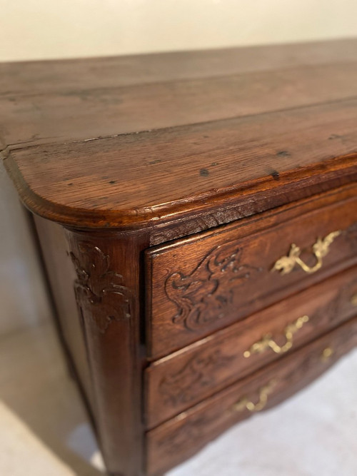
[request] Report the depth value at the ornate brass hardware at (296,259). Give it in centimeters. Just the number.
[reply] 95
